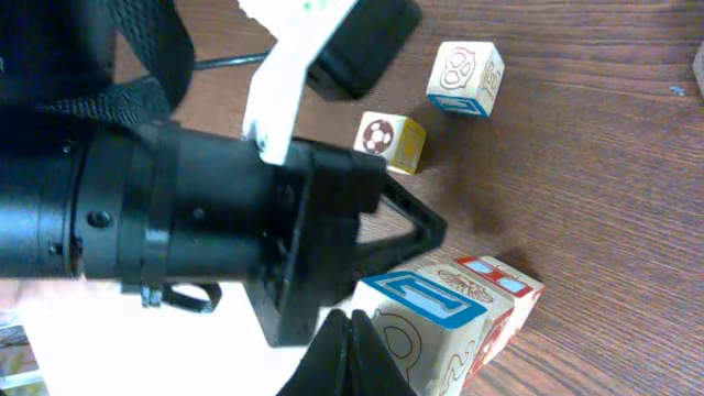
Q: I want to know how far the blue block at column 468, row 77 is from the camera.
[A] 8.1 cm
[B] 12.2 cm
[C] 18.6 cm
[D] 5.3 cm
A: C
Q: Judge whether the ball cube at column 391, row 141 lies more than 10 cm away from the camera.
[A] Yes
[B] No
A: A
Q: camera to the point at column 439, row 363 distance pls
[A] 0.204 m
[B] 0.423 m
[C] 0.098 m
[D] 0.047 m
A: C
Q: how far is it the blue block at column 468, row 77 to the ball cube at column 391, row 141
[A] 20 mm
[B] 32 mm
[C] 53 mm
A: C
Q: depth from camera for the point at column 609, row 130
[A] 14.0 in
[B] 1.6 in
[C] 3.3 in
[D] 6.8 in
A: D
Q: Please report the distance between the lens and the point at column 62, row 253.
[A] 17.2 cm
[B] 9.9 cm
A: B
